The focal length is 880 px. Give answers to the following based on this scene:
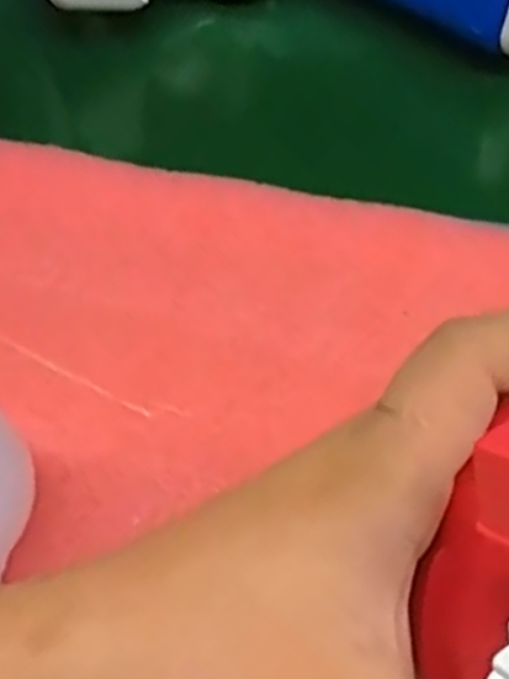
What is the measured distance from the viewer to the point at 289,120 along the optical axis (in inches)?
20.94

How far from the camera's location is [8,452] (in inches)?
10.80

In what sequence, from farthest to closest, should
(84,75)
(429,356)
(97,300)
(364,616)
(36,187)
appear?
(84,75)
(36,187)
(97,300)
(429,356)
(364,616)

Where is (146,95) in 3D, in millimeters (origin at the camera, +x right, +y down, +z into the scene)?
(-63, -142, 508)

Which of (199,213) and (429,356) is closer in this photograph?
(429,356)

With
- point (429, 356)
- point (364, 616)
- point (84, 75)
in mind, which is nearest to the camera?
point (364, 616)

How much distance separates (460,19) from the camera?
0.43 metres

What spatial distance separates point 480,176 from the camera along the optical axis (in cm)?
51.0

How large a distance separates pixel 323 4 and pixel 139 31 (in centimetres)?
10.5

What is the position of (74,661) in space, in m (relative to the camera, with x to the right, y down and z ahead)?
(-0.032, 0.057, 0.158)

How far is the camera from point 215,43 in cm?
50.6

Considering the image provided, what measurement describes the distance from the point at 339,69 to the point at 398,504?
0.40 meters

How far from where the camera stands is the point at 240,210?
14.56 inches

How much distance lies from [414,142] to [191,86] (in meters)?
0.14

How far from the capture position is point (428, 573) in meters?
0.18

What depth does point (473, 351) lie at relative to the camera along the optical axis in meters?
0.17

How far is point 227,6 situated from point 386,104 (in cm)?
10.9

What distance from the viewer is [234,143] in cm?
53.7

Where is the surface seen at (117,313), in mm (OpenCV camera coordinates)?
(-53, -10, 341)

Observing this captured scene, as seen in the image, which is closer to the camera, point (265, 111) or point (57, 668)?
point (57, 668)

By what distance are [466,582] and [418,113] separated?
0.39 metres

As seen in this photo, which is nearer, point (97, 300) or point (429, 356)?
point (429, 356)

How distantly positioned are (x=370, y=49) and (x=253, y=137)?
8.5 cm
